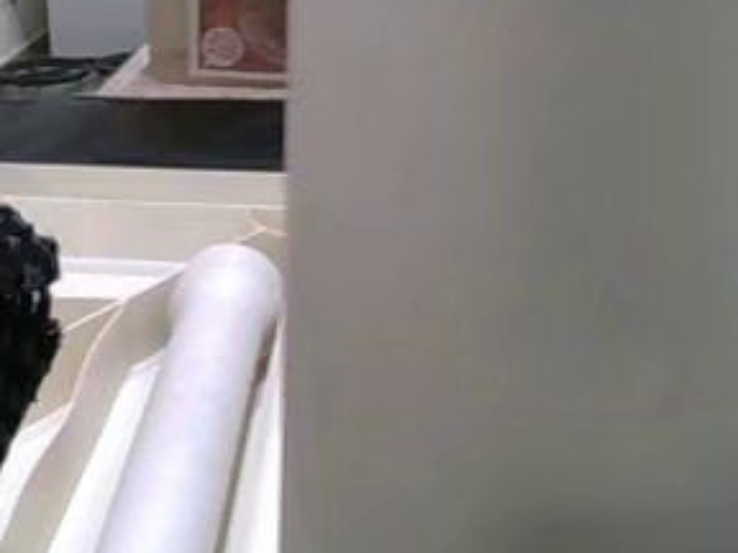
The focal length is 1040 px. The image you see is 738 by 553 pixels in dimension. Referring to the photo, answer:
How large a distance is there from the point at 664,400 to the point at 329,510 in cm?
2.2

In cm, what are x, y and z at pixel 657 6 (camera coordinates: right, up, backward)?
(1.5, 1.4, -5.4)

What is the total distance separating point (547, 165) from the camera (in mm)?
57

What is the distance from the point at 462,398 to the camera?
6.3 centimetres

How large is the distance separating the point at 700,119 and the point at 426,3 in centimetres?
1.6

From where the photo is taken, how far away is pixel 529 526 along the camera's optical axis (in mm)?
66

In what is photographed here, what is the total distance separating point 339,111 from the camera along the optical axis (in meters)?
0.060

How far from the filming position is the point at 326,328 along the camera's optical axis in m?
0.065

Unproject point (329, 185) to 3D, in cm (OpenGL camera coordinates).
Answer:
(-0.3, 0.5, -6.2)

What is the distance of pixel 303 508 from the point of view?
2.81 inches

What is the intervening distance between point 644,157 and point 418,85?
13mm

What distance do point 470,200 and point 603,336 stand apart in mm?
11

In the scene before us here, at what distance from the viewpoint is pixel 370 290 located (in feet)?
0.206

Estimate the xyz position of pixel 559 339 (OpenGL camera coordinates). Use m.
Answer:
(0.011, -0.003, -0.061)

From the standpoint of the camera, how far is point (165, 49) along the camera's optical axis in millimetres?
886

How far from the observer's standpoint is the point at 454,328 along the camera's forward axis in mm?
62

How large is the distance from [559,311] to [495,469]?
0.036 ft
